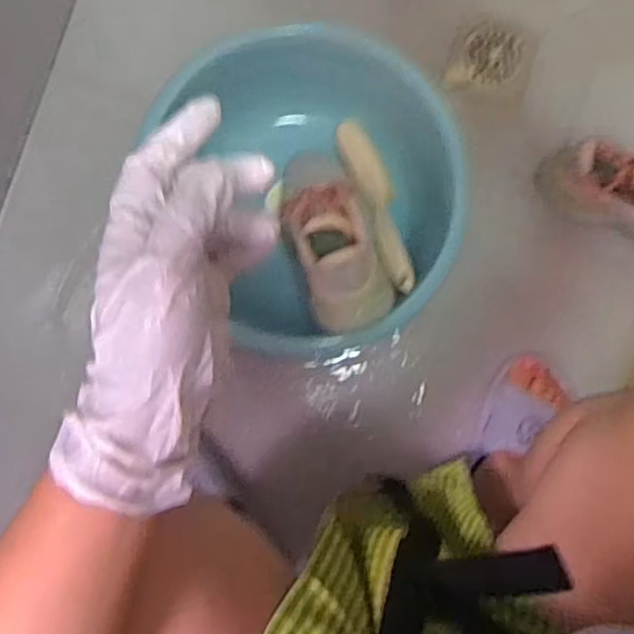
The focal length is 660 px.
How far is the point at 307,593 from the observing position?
438 millimetres

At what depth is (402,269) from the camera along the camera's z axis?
26.79 inches

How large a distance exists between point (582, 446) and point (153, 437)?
316 millimetres

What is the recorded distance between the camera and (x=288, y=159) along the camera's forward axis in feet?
2.515

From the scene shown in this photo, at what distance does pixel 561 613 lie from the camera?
1.487 ft

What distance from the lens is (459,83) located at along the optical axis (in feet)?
2.644

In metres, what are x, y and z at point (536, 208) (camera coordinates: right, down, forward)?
(0.278, -0.137, 0.831)

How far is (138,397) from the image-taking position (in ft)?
0.908

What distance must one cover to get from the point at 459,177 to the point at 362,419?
31.9 centimetres

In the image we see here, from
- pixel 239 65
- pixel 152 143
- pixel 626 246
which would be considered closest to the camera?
pixel 152 143

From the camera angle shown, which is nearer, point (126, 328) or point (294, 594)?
point (126, 328)

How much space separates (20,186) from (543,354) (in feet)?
2.220

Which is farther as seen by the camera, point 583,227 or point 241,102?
point 583,227

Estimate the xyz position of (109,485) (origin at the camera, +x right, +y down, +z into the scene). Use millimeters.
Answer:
(-90, 73, 286)

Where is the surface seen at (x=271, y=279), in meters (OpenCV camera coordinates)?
(-0.054, -0.045, 0.791)

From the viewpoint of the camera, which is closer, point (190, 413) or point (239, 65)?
point (190, 413)

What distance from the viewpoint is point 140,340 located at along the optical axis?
27.3cm

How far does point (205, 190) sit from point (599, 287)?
26.19 inches

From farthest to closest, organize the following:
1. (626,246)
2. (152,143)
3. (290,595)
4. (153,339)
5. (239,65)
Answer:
(626,246), (239,65), (290,595), (152,143), (153,339)

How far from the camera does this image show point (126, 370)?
277 millimetres

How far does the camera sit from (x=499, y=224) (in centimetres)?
84.9

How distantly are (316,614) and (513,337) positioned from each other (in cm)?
52.8

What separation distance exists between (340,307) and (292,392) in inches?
8.01
